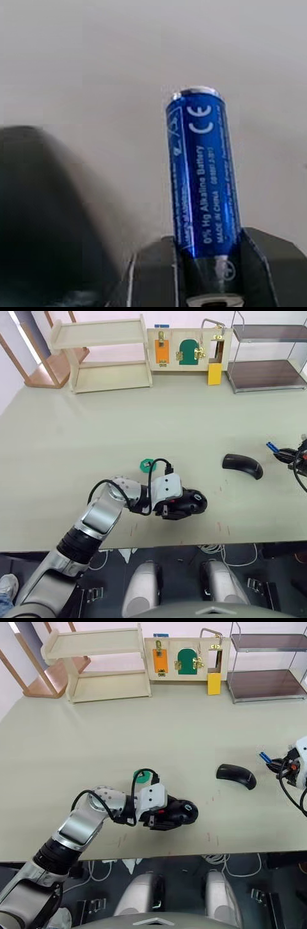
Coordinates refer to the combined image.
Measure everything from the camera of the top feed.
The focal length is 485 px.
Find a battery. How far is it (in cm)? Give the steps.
Position in the image: (200, 173)
Opposite edges: (172, 200), (235, 195)
Apparent span = √((235 - 172)² + (200 - 195)²) = 63 px
True span ≈ 1.3 cm
Depth = focal length × true span / apparent span = 485 × 1.3 / 63 = 10.0 cm
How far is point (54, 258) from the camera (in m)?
0.14
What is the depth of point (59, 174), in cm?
15.9
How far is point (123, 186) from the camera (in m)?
0.17
